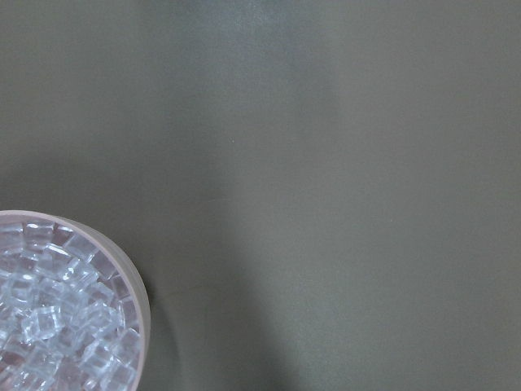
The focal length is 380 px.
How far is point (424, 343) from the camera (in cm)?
37.5
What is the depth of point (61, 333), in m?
0.323
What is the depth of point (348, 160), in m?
0.372
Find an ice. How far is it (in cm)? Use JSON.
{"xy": [44, 323], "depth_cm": 31.8}
